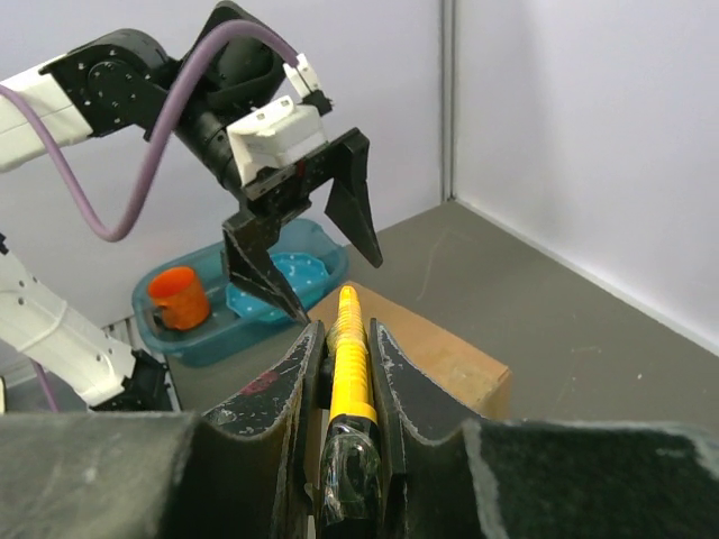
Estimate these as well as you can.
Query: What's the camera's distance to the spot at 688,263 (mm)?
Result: Roughly 659 millimetres.
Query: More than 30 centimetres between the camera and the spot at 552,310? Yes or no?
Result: Yes.
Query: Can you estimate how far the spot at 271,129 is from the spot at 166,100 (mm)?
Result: Somewhere around 120 millimetres.
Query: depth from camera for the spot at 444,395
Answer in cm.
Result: I'd say 10 centimetres.
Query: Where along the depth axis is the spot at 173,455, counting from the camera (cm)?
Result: About 3 centimetres.
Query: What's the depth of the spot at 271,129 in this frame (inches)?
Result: Approximately 10 inches.
